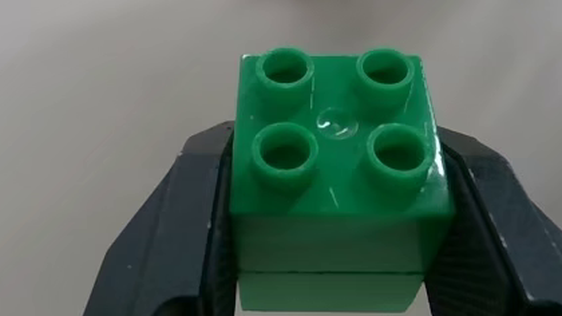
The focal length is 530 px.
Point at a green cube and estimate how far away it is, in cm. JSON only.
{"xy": [327, 165], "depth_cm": 7.7}
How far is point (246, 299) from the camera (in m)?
0.092
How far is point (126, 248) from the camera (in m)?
0.064
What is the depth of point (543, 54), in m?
0.221
